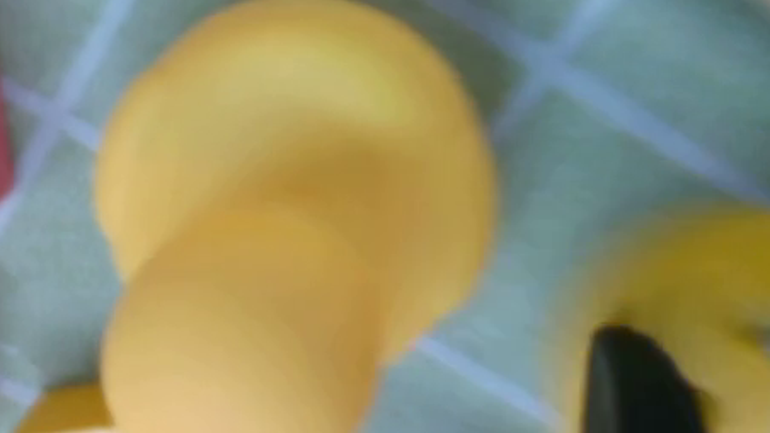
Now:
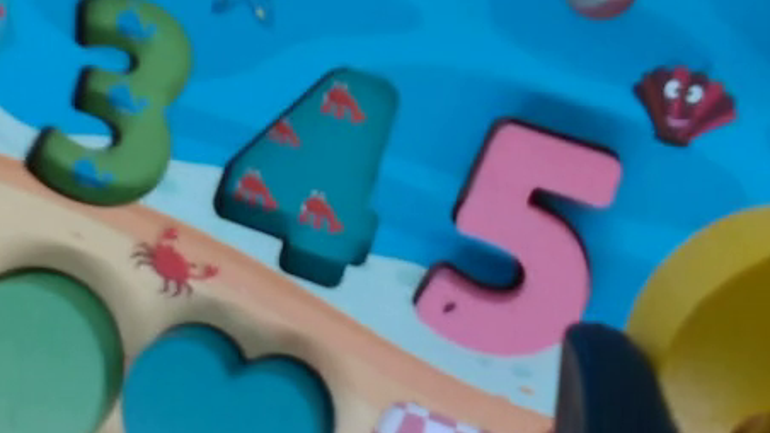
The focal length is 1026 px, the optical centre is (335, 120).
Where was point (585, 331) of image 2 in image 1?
on the gripper
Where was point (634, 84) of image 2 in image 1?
out of view
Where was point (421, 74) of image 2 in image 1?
out of view
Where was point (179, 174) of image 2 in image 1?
out of view
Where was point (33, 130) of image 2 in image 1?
out of view
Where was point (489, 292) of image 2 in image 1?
out of view
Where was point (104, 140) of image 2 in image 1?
out of view
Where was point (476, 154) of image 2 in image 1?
out of view
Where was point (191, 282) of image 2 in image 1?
out of view
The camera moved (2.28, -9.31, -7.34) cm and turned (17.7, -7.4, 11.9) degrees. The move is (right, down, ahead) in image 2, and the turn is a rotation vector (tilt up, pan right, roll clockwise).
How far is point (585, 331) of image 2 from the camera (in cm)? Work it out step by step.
Match in image 1: it moves with the camera, so can't triangulate
Depth by eye ≈ 11.2 cm
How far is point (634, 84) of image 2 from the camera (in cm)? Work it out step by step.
Match in image 1: out of view, so can't triangulate
Depth by eye ≈ 17.2 cm
